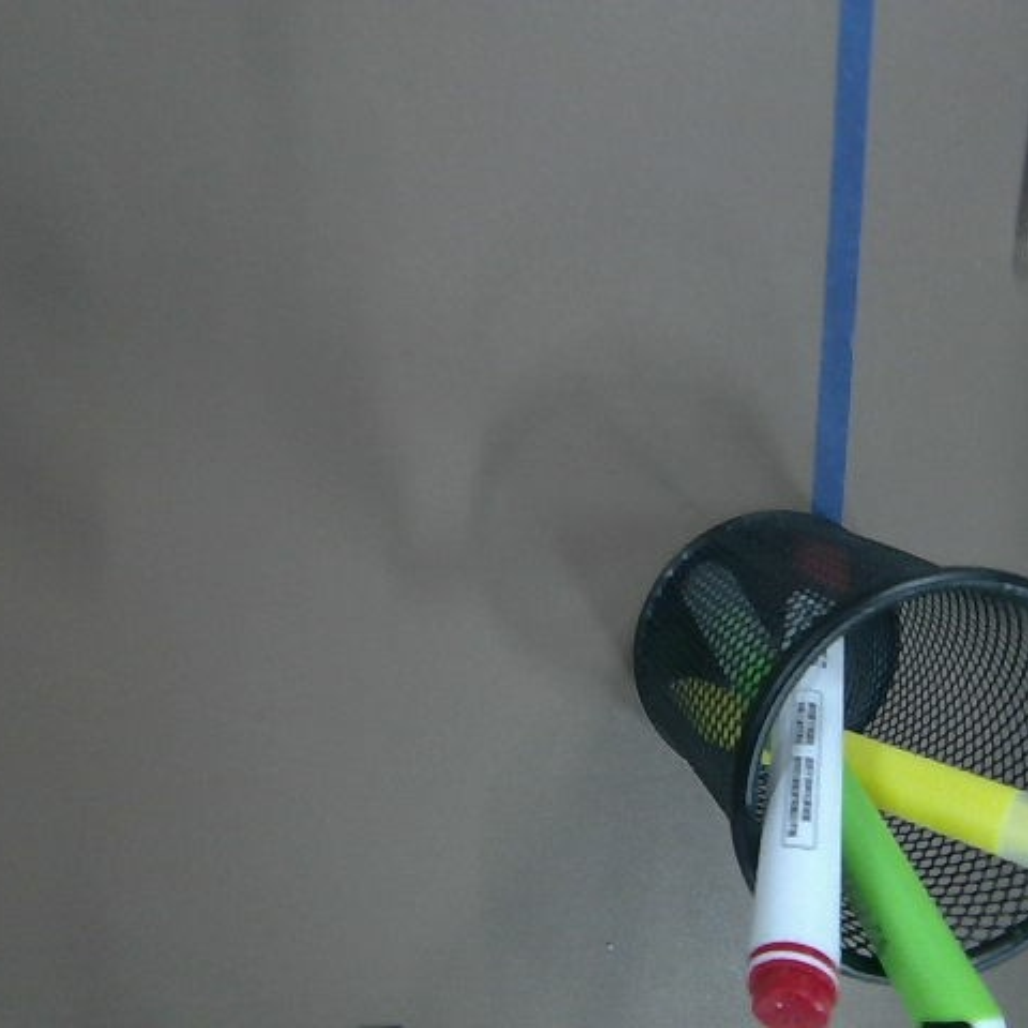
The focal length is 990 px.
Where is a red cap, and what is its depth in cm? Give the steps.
Location: (793, 994)
Opposite edges: (752, 993), (836, 993)
Size in pixels = 836 − 752 = 84 px
Real size ≈ 1.4 cm
Distance from the camera = focal length × real size / size in pixels = 990 × 1.4 / 84 = 16.5 cm
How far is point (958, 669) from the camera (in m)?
0.27
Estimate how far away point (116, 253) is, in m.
0.24
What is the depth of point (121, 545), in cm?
25.4
